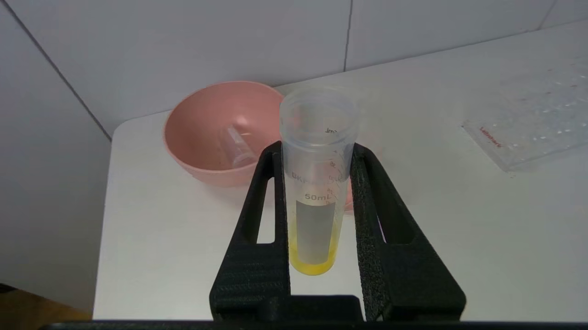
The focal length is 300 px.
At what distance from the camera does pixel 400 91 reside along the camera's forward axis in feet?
1.550

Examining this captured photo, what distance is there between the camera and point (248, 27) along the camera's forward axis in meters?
0.405

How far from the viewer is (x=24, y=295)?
107.3cm

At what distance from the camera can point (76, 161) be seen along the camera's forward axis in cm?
48.1

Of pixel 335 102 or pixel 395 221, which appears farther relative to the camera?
pixel 335 102

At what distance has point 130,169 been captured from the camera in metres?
0.406

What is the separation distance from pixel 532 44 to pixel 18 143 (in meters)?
0.857

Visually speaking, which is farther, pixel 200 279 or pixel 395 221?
pixel 200 279

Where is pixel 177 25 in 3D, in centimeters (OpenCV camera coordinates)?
(-14.4, -17.4, 37.3)

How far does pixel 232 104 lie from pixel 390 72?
280 millimetres

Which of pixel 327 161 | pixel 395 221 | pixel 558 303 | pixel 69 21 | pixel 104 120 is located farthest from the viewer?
pixel 104 120

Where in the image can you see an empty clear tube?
[237,148]

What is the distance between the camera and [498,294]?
0.289 m

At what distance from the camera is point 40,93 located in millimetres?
381

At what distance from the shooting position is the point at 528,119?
419 mm

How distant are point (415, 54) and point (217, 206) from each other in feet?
1.443

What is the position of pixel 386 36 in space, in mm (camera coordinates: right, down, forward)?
(159, -210, 490)

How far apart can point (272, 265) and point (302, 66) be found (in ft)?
1.477
